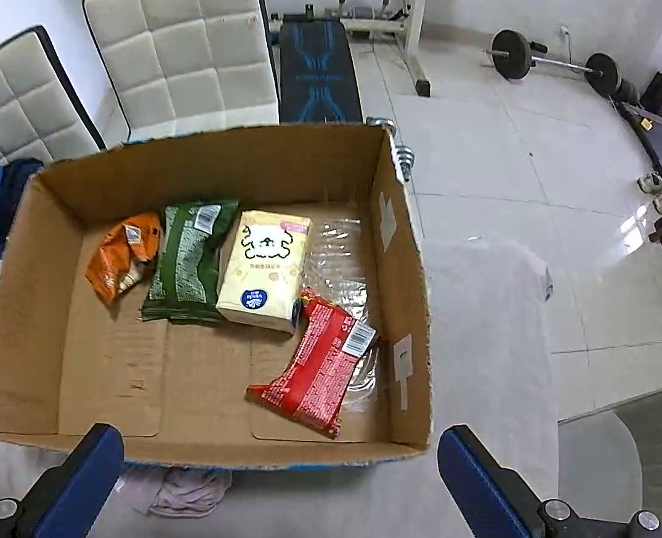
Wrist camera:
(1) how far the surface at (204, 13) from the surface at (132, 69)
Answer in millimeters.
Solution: 215 millimeters
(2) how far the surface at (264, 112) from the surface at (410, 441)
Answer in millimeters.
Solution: 819 millimeters
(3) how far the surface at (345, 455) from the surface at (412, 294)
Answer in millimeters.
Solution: 113 millimeters
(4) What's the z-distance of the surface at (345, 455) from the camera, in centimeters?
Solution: 21.3 centimeters
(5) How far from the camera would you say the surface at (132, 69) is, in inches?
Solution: 27.3 inches
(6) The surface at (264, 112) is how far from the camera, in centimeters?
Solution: 85.0 centimeters
